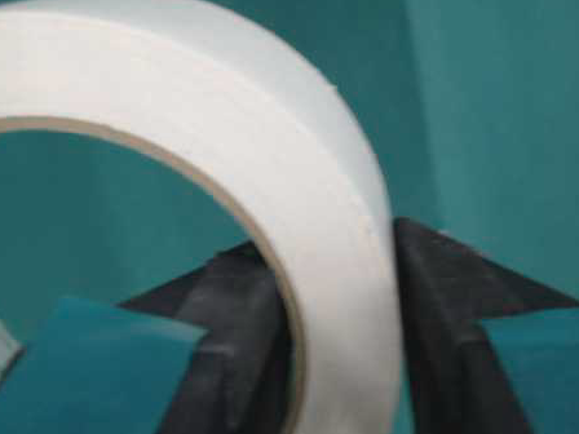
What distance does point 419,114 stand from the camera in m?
0.30

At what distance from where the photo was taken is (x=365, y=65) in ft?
0.96

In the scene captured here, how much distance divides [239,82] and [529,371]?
5.6 centimetres

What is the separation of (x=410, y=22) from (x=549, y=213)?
0.09 meters

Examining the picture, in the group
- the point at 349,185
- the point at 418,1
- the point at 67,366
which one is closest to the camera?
the point at 67,366

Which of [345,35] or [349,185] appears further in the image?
[345,35]

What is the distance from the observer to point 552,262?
31.2 cm

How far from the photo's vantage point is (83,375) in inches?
3.38

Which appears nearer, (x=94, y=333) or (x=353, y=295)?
(x=94, y=333)

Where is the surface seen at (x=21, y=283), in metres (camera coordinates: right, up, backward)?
(-0.104, -0.026, -0.324)

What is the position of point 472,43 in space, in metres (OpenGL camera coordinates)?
(0.065, 0.062, -0.289)

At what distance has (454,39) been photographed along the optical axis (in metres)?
0.29

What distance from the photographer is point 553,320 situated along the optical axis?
94 millimetres

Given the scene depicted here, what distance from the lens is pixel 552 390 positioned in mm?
81

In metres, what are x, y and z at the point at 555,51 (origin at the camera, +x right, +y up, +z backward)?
(0.094, 0.059, -0.288)

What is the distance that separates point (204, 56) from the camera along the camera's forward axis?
0.11 m

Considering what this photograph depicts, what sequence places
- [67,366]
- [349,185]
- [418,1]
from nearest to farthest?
1. [67,366]
2. [349,185]
3. [418,1]

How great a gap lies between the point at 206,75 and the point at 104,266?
221 millimetres

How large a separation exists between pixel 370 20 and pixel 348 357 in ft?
0.60

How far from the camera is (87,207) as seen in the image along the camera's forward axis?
0.31 m

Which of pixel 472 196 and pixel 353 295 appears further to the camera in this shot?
pixel 472 196

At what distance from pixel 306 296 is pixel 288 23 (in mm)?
183
